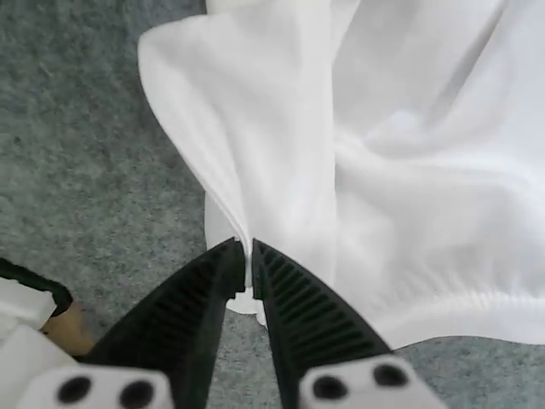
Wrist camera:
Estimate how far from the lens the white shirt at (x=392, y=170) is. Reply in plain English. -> 0.161 metres or so.
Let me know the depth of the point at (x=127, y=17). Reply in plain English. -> The point at (x=127, y=17) sits about 0.136 metres away.
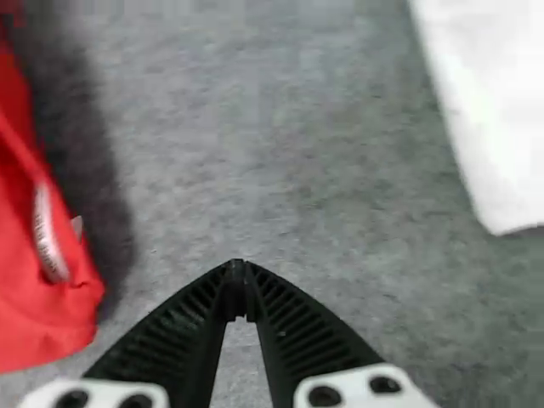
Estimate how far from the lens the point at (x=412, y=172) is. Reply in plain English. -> 0.164 metres or so.
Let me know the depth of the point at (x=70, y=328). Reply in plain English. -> The point at (x=70, y=328) sits about 0.160 metres away.
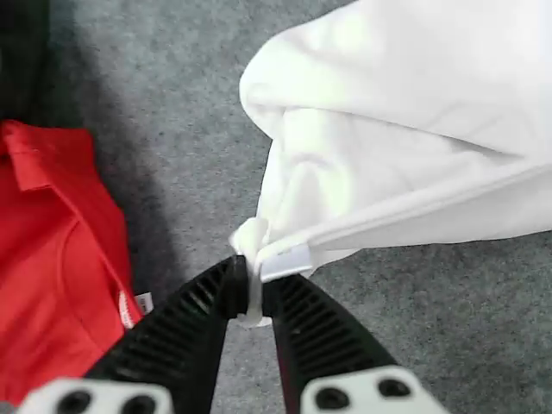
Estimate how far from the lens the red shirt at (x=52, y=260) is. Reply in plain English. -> 0.209 metres or so.
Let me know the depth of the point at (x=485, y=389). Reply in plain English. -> The point at (x=485, y=389) sits about 0.237 metres away.
